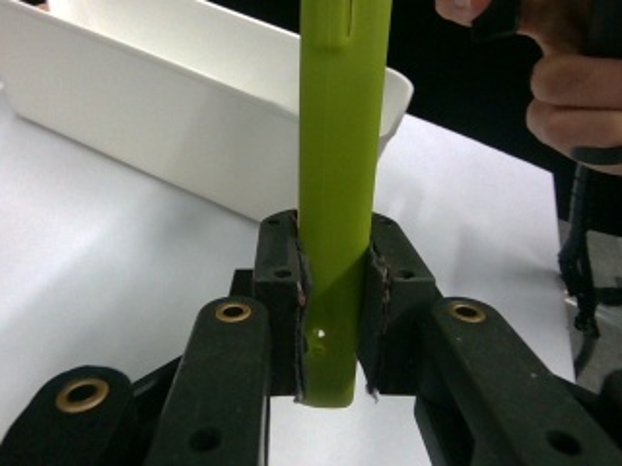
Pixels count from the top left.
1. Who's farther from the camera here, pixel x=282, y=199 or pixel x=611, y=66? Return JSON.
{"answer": "pixel x=282, y=199"}
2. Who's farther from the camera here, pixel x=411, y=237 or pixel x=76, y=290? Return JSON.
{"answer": "pixel x=411, y=237"}
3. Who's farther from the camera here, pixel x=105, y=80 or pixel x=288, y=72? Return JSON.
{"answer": "pixel x=288, y=72"}
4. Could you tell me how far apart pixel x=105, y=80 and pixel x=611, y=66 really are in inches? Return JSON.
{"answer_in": 10}
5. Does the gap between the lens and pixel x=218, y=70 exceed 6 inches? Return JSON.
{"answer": true}
